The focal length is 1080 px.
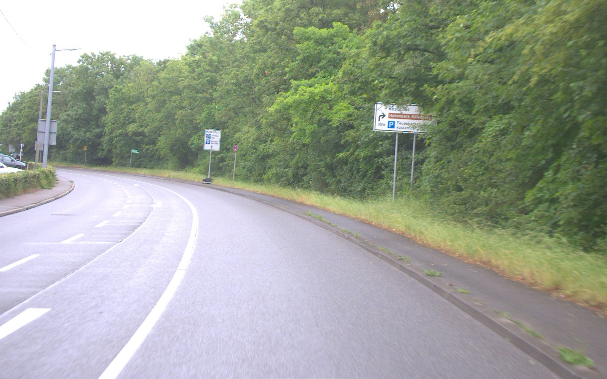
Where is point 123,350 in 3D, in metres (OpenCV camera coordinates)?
(-1.51, 1.39, 9.22)

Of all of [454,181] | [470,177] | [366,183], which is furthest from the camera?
[366,183]

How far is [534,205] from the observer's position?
22.1 m

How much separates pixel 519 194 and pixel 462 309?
12.3 meters

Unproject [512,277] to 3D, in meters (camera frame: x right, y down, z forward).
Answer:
(2.93, 1.26, 15.05)

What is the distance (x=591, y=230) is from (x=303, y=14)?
36.5m

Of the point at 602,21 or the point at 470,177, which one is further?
the point at 470,177

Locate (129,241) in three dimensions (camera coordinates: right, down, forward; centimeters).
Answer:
(-362, 116, 2280)

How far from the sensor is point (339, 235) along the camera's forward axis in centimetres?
2501

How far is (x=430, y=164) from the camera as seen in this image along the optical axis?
39.1 metres

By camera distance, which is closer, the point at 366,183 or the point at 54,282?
the point at 54,282

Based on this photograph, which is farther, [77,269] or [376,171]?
[376,171]

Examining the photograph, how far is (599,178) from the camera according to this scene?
17.2m

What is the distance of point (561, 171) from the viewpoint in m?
19.4

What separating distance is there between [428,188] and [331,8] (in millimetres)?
19991

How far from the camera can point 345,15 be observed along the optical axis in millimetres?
51738

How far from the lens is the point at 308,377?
8.11 m

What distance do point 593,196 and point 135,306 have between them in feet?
29.4

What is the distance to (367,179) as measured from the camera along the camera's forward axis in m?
44.1

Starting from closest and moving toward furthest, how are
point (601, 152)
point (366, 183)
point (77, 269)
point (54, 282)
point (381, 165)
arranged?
point (54, 282) → point (77, 269) → point (601, 152) → point (381, 165) → point (366, 183)

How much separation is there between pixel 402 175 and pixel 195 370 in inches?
1235

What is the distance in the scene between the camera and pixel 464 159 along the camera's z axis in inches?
1075

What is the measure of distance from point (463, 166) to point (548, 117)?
227 inches
